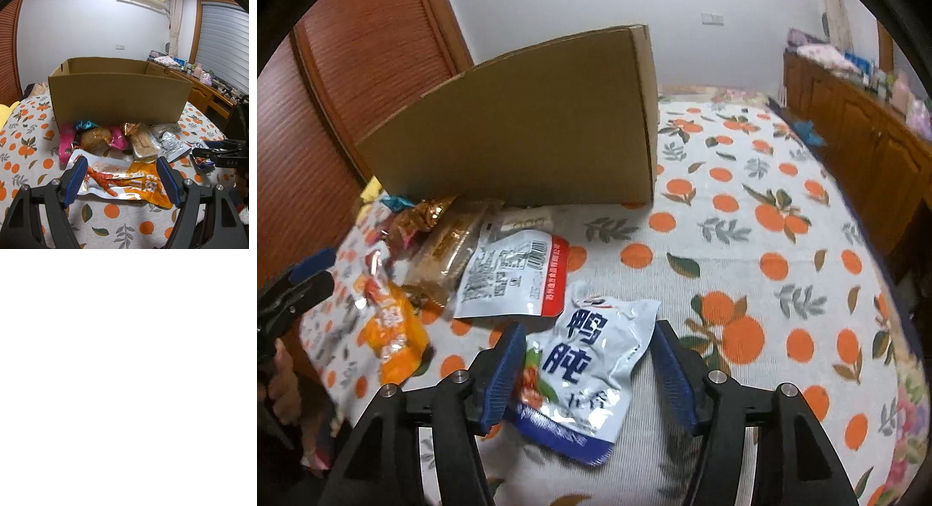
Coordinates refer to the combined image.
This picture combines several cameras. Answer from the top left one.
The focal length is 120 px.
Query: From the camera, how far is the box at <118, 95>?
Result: 203 mm
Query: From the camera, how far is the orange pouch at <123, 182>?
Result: 149 mm
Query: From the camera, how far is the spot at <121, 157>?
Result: 202 mm
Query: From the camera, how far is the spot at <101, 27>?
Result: 1467 mm
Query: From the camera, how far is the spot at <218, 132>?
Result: 317 mm
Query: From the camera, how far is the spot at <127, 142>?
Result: 211 mm
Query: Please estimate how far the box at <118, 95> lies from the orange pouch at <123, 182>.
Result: 140 mm
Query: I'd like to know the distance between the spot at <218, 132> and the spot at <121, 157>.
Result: 356 mm
